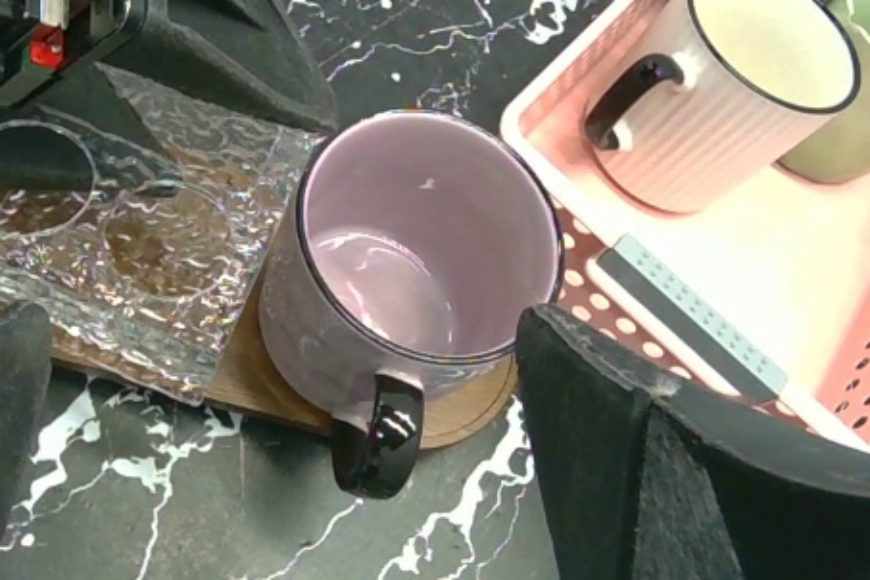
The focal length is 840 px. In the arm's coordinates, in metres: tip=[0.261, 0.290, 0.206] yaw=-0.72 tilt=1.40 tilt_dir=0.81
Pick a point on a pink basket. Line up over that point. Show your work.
Pink basket: at (855, 273)
Where the gripper would land: (183, 520)
Offset right in the picture ~ 0.349 m
Offset up in the picture ~ 0.136 m
Picture right, in the arm's axes = (cos(yaw), sin(yaw)) = (cos(-0.72), sin(-0.72)) = (0.752, -0.659)
Picture up, in the arm's axes = (-sin(yaw), cos(yaw)) = (0.659, 0.752)
Move = offset right * picture right + offset up * picture up = 0.349 * (0.752, -0.659) + 0.136 * (0.659, 0.752) = (0.352, -0.128) m
Goal = tip + move = (0.261, 0.290) + (0.352, -0.128) = (0.613, 0.162) m
Distance to move = sqrt(0.352**2 + (-0.128)**2) = 0.375 m
Lined up already (within 0.02 m)? 0.375 >= 0.02, so no
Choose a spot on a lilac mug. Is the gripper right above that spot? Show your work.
Lilac mug: at (419, 244)
Where the gripper would land: (183, 520)
Offset right in the picture ~ 0.083 m
Offset up in the picture ~ 0.101 m
Picture right, in the arm's axes = (cos(yaw), sin(yaw)) = (cos(-0.72), sin(-0.72)) = (0.752, -0.659)
Picture up, in the arm's axes = (-sin(yaw), cos(yaw)) = (0.659, 0.752)
Move = offset right * picture right + offset up * picture up = 0.083 * (0.752, -0.659) + 0.101 * (0.659, 0.752) = (0.129, 0.021) m
Goal = tip + move = (0.261, 0.290) + (0.129, 0.021) = (0.390, 0.311) m
Distance to move = sqrt(0.129**2 + 0.021**2) = 0.131 m
Lined up (within 0.02 m)? 0.131 >= 0.02, so no
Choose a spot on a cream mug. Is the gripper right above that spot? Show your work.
Cream mug: at (736, 79)
Where the gripper would land: (183, 520)
Offset right in the picture ~ 0.208 m
Offset up in the picture ~ 0.164 m
Picture right, in the arm's axes = (cos(yaw), sin(yaw)) = (cos(-0.72), sin(-0.72)) = (0.752, -0.659)
Picture up, in the arm's axes = (-sin(yaw), cos(yaw)) = (0.659, 0.752)
Move = offset right * picture right + offset up * picture up = 0.208 * (0.752, -0.659) + 0.164 * (0.659, 0.752) = (0.264, -0.014) m
Goal = tip + move = (0.261, 0.290) + (0.264, -0.014) = (0.525, 0.276) m
Distance to move = sqrt(0.264**2 + (-0.014)**2) = 0.264 m
Lined up (within 0.02 m)? 0.264 >= 0.02, so no
